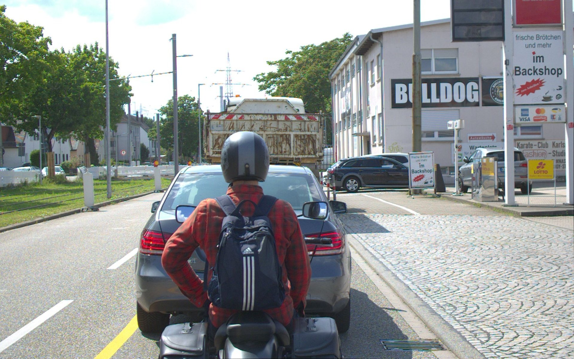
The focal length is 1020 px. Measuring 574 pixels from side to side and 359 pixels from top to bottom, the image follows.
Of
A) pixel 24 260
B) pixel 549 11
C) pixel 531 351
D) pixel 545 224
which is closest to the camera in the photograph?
pixel 531 351

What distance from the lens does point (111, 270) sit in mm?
13902

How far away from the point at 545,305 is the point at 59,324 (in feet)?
15.4

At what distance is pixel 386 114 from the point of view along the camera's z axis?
52705mm

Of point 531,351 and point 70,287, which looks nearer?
point 531,351

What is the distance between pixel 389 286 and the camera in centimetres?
1244

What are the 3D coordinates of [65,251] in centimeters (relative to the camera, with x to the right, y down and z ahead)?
(-365, 125, 1701)

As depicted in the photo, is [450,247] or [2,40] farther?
[2,40]

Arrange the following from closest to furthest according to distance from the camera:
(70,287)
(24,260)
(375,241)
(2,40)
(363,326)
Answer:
(363,326)
(70,287)
(24,260)
(375,241)
(2,40)

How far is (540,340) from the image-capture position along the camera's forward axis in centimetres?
838

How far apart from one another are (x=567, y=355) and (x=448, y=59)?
4291 centimetres

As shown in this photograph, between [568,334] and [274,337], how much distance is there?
4736 millimetres

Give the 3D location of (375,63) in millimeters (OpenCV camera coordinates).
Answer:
(5199, -6430, 59178)

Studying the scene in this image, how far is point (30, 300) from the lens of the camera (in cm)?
1121

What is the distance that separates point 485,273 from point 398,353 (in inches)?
192

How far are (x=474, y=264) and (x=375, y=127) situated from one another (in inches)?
1803

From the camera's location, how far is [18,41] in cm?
5743

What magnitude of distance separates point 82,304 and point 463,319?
4.02 m

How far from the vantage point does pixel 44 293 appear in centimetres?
1180

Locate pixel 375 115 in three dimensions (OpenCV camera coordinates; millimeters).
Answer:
(5241, -3454, 59432)

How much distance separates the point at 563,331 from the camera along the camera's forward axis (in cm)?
877

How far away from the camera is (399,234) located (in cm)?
1988

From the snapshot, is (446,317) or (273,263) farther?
(446,317)
